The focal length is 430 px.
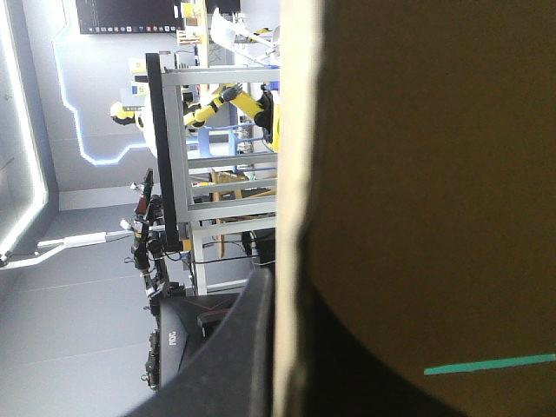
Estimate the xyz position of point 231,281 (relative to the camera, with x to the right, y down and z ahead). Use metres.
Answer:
(-0.299, 0.661, 2.991)

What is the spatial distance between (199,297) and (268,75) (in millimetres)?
1142

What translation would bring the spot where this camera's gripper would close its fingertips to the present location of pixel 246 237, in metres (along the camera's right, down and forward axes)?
(-0.172, 0.274, 2.468)

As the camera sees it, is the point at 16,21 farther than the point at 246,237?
Yes

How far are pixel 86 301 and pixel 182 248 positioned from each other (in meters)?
2.975

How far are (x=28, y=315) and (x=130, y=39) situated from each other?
11.574 feet

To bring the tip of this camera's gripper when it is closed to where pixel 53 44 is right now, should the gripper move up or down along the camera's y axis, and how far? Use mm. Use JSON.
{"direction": "up", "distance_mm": 1815}

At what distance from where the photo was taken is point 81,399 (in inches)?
138.56

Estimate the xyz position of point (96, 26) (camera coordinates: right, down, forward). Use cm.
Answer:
(-225.4, -204.3, 550.9)

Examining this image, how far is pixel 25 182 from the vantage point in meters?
5.326

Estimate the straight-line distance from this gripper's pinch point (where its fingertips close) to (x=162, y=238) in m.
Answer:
2.255

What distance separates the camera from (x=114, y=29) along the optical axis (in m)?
5.574

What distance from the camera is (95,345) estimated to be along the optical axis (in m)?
4.009

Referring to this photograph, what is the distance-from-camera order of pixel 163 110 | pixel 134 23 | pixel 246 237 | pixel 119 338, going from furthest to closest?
1. pixel 134 23
2. pixel 119 338
3. pixel 246 237
4. pixel 163 110

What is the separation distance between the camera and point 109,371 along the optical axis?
12.302ft

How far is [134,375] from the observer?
3711 mm

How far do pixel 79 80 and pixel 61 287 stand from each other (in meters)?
2.652

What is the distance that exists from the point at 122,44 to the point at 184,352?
489.5 cm

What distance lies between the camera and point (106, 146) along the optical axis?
5.988 m

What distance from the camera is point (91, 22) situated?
17.979ft

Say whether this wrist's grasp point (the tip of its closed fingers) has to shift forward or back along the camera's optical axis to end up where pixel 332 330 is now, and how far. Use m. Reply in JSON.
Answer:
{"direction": "back", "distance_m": 0.037}

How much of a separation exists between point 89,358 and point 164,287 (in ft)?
6.552

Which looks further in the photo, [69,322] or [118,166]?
[118,166]

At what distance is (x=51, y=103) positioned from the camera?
18.461ft

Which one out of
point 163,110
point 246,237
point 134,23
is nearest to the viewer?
point 163,110

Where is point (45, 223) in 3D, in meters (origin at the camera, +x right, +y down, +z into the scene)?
(-2.981, 0.477, 5.652)

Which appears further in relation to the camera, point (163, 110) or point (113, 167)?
point (113, 167)
